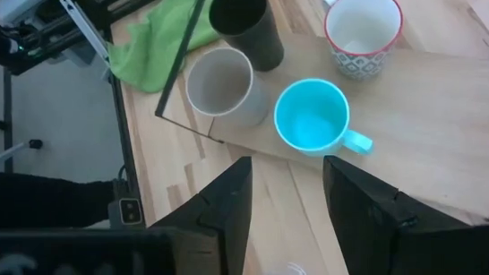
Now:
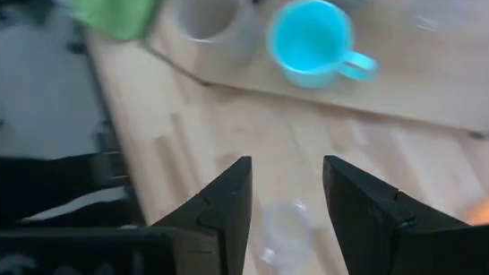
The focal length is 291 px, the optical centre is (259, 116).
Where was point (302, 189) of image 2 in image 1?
[304, 254]
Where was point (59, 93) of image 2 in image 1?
[95, 121]
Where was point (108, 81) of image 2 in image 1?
[133, 129]
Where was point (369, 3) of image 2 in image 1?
[376, 76]
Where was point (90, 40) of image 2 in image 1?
[121, 90]
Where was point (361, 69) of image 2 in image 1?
[361, 147]
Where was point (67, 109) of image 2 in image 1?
[101, 137]
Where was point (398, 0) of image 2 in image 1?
[405, 75]
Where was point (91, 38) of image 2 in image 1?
[122, 89]
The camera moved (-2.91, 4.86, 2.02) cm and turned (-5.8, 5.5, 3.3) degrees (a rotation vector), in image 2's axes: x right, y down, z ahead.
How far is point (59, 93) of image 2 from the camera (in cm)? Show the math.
Same point in image 1: (95, 121)
Lens distortion: small
Corrected for the turn = (95, 121) rotated by (5.8, -5.5, -3.3) degrees = (55, 102)
Disparity in y = 102 - 93 = 9 px, too small to triangulate
Depth by eye ≈ 162.7 cm
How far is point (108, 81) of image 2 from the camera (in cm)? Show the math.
Same point in image 1: (133, 129)
Lens distortion: small
Corrected for the turn = (133, 129) rotated by (5.8, -5.5, -3.3) degrees = (99, 108)
Disparity in y = 108 - 81 = 27 px
Pixels from centre = 108 - 116 = -8 px
Depth = (focal length · move down - pixels from centre · move ahead) / disparity = (291 · 4.86 - (-8) · 2.02) / 27 = (1414.26 - (-16.16)) / 27 = 1430.42 / 27 = 53.0 cm
